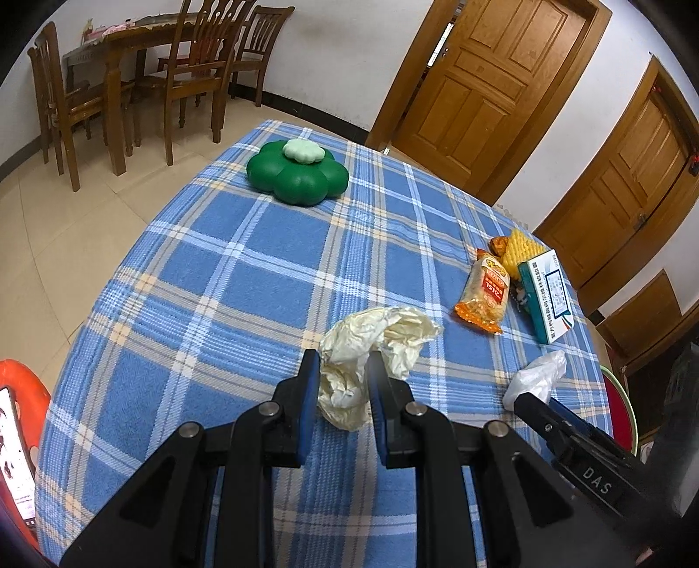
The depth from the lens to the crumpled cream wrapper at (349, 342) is 12 cm.
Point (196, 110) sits 147 cm from the camera.
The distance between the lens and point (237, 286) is 16 cm.
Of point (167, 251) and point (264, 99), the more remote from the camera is point (264, 99).
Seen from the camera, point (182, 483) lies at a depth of 4 cm.
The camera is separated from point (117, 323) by 11 cm.
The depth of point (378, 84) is 139 cm.
